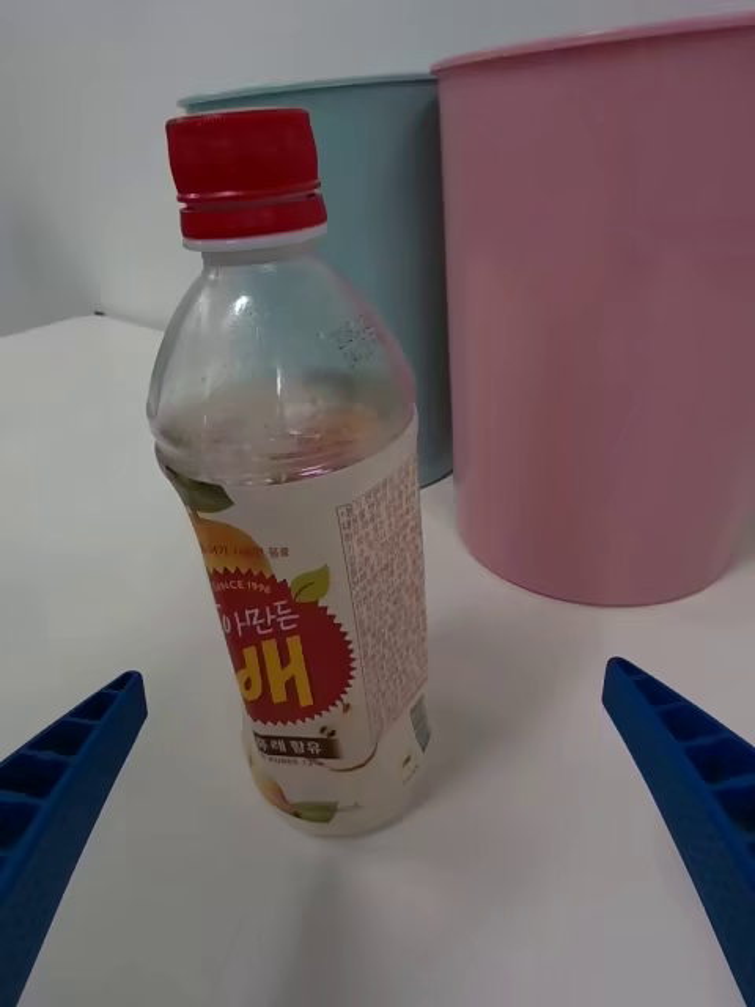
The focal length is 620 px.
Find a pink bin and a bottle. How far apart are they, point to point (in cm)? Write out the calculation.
Pink bin: at (601, 239), depth ≈ 20.9 cm
Bottle: at (290, 435), depth ≈ 13.4 cm
Offset in the image plane ≈ 12.2 cm
Depth offset = 20.9 − 13.4 = 7.5 cm
Total distance = √(offset in the image plane² + depth offset²) = √(12.2² + 7.5²) = 14.3 cm
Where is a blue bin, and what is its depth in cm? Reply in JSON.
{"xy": [378, 154], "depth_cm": 28.4}
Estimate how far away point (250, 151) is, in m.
0.118
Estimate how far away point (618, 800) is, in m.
0.210
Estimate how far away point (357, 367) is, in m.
0.138
